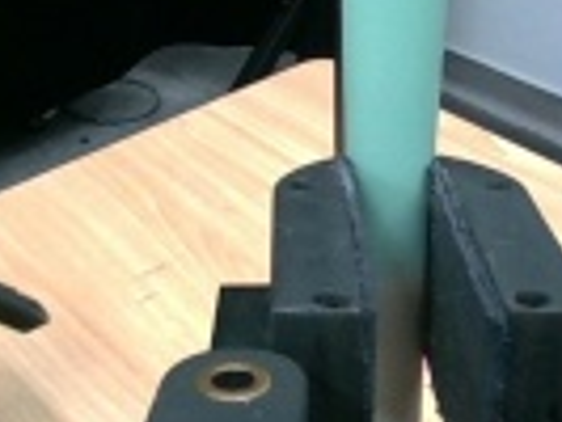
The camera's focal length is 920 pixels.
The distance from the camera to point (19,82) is 173 cm.
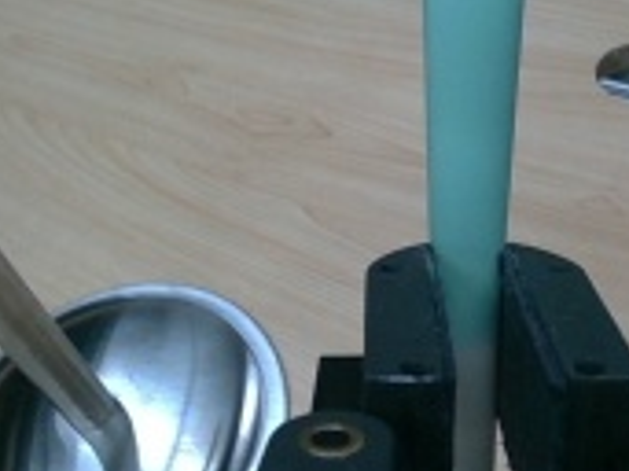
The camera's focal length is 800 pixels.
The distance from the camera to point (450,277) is 10 cm.
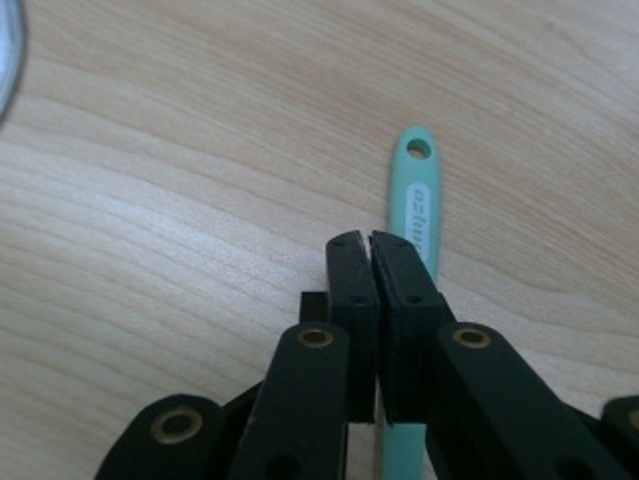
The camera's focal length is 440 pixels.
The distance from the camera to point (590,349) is 12 cm.
